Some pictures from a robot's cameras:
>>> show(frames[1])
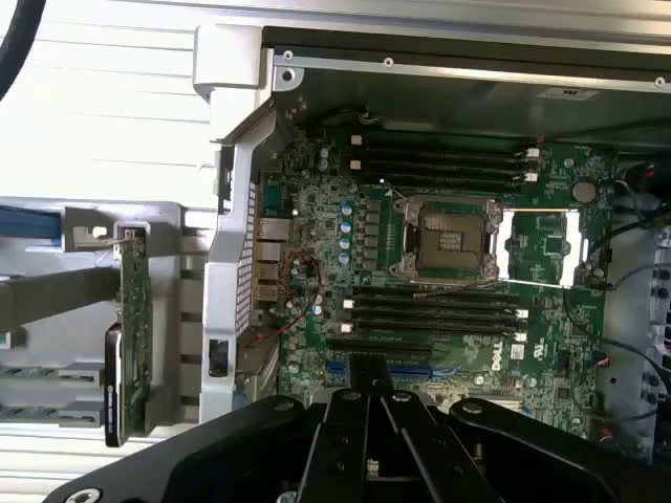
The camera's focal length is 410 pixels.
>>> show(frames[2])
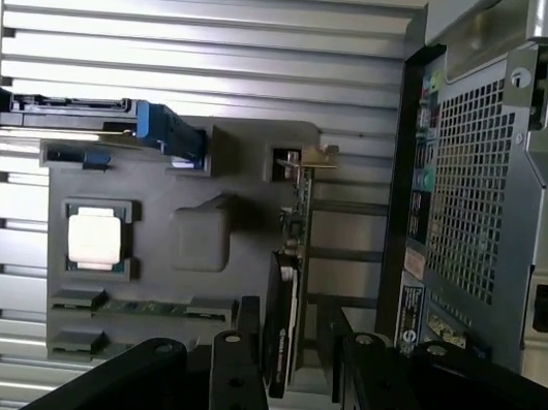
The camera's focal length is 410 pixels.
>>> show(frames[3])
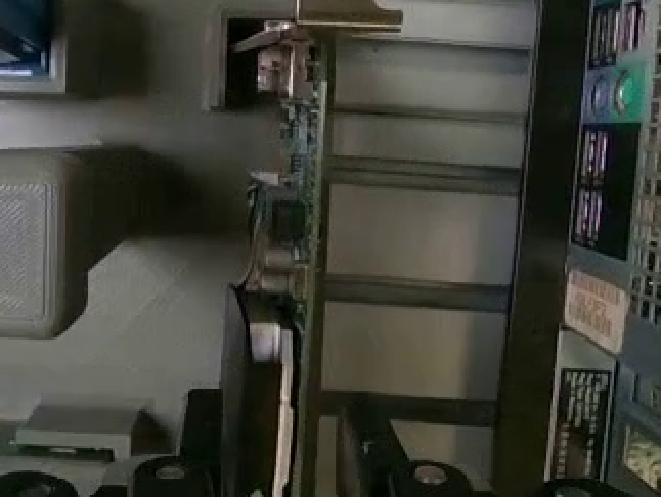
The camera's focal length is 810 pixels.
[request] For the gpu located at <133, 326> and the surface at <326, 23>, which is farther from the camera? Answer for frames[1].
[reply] surface at <326, 23>
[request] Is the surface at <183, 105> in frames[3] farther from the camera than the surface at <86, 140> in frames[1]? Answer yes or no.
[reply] no
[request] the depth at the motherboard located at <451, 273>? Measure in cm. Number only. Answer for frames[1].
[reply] 35.7
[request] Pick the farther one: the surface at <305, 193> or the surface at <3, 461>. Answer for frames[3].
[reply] surface at <3, 461>
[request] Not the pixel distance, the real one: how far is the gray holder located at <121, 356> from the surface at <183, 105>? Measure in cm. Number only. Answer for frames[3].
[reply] 8.6
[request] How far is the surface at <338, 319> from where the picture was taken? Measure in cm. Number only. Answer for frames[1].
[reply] 36.0
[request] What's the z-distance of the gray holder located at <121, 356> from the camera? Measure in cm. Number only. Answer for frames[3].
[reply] 26.3
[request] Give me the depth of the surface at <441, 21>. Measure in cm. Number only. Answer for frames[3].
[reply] 26.8
